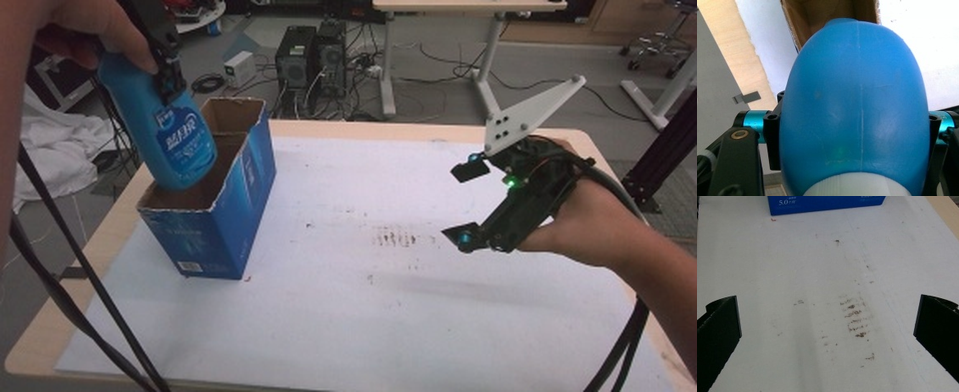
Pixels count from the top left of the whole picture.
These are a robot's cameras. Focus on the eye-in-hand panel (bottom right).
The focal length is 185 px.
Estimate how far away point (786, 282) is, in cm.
30.7
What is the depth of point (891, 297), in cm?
30.2
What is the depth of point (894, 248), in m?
0.351
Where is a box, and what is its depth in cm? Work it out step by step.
Location: (827, 199)
Opposite edges: (768, 202), (882, 202)
Span in the image = 882 - 768 = 114 px
Physical span: about 24.3 cm
Distance = focal length * physical span / span in the image = 185 * 24.3 / 114 = 39.4 cm
